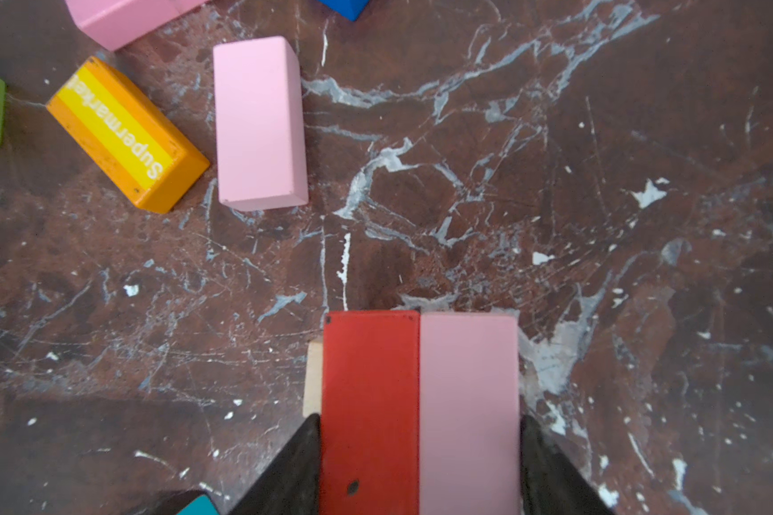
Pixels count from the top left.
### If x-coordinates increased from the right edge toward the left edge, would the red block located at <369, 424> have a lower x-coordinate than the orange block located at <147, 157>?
yes

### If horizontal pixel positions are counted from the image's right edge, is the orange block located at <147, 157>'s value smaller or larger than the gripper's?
larger

